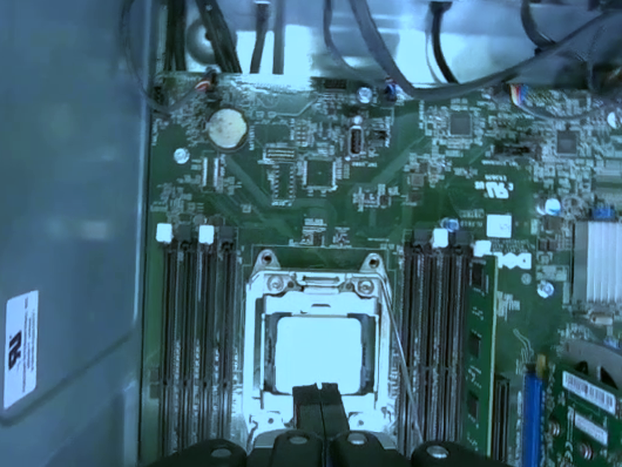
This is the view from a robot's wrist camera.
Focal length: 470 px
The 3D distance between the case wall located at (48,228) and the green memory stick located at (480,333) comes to 19.2 centimeters.
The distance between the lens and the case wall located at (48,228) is 14.3 centimeters.
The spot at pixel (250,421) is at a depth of 24.1 centimeters.
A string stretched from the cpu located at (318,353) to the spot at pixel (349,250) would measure 5.5 centimeters.
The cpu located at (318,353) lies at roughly 23.7 centimeters from the camera.
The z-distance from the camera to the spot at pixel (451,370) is 24.6 centimeters.
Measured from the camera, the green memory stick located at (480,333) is 22.8 centimeters away.
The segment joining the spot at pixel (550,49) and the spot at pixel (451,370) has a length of 16.9 centimeters.
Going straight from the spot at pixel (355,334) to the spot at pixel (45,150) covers 16.3 centimeters.
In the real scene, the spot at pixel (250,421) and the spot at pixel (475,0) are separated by 26.2 centimeters, point to point.
